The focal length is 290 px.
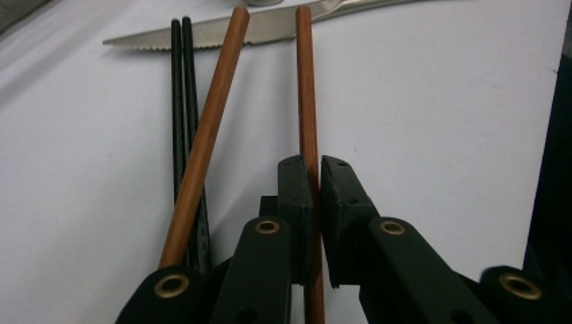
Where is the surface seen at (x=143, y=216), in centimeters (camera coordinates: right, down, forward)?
(-5.8, 2.2, 11.8)

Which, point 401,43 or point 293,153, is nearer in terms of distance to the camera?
point 293,153

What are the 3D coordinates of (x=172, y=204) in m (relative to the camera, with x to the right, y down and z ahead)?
(-0.047, 0.018, 0.122)

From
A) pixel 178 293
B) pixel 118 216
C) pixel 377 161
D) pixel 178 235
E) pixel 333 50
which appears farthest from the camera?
pixel 333 50

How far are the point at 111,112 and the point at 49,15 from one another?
2.91 inches

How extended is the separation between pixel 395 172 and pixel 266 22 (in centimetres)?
10.7

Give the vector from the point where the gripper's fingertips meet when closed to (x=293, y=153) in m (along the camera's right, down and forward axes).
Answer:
(-0.006, -0.011, 0.022)

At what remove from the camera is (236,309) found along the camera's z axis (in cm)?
4.7

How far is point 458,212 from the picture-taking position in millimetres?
132

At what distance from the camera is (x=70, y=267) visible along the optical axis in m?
0.109

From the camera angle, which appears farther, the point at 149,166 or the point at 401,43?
the point at 401,43

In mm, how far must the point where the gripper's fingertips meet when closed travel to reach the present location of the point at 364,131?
48

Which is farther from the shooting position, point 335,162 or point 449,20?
point 449,20

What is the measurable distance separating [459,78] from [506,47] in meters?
0.047

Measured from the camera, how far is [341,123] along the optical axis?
14.5 centimetres

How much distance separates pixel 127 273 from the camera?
0.359 ft

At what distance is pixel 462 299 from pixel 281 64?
13.5 cm

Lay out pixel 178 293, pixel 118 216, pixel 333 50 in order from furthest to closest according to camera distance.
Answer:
pixel 333 50
pixel 118 216
pixel 178 293

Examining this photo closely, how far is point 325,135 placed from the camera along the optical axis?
0.464ft

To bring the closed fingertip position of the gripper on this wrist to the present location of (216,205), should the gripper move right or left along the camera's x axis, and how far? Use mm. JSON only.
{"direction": "left", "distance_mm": 39}

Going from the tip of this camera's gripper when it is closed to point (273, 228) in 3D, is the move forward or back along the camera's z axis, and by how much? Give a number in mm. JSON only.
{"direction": "back", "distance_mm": 45}

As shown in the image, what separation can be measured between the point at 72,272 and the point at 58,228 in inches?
0.73

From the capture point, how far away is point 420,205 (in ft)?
0.432

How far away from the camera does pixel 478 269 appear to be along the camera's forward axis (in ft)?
0.403

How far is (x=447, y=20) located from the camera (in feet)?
0.603

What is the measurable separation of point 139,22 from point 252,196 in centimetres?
11.8

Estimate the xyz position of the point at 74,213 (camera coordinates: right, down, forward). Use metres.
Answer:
(-0.085, 0.021, 0.116)
